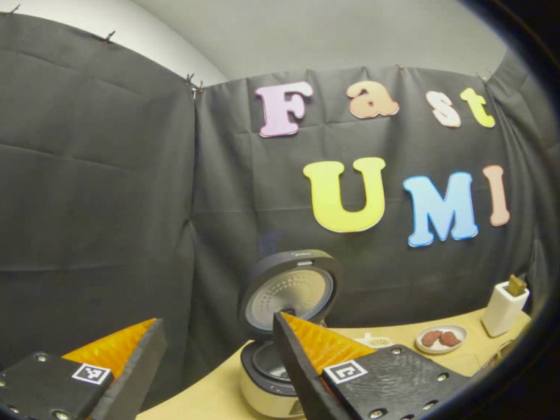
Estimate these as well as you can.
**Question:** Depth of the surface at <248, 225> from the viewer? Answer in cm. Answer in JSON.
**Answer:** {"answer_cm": 101.3}

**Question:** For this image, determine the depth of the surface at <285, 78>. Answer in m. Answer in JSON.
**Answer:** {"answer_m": 1.150}

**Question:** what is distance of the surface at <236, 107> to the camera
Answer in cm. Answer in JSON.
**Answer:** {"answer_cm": 116.7}

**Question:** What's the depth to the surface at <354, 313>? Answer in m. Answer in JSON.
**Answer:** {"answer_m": 0.866}

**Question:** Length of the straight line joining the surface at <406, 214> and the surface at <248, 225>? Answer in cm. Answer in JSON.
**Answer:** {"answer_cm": 69.5}

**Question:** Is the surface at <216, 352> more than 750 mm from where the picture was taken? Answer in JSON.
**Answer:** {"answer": true}

